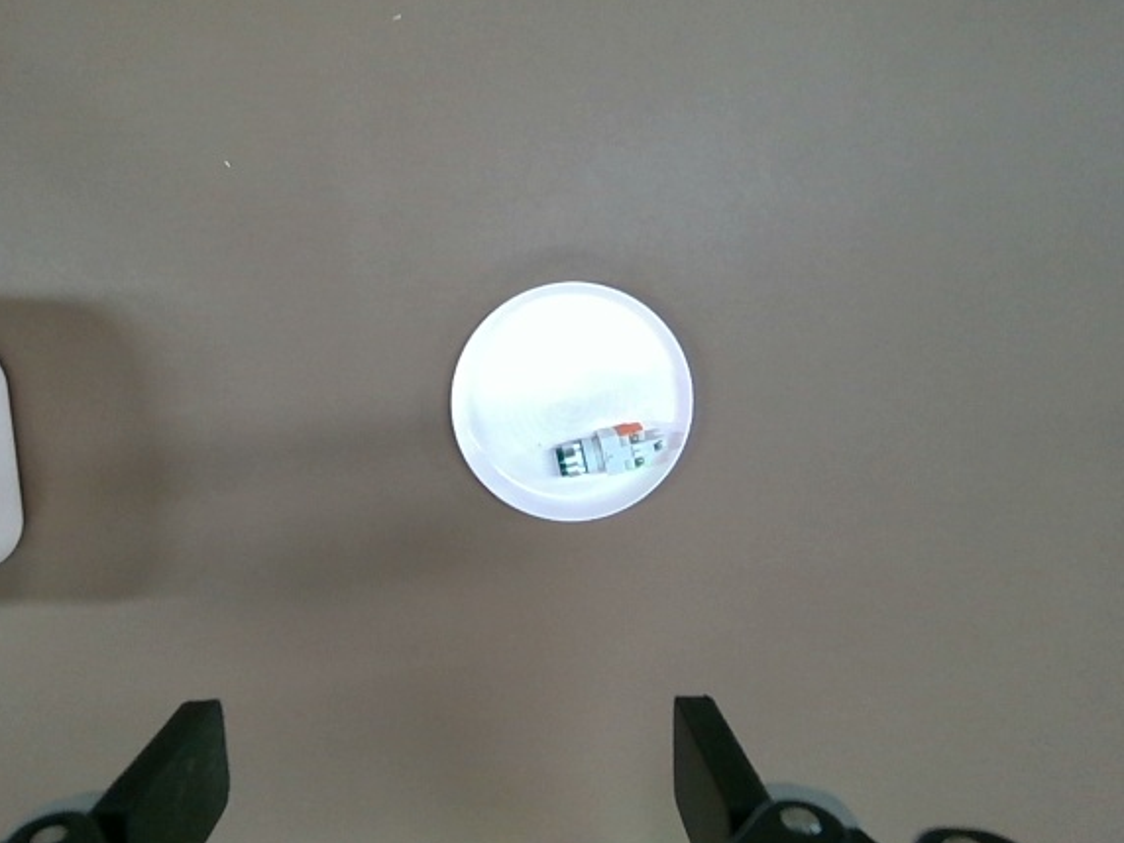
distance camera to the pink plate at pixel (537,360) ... 23 inches
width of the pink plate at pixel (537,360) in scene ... 7 inches
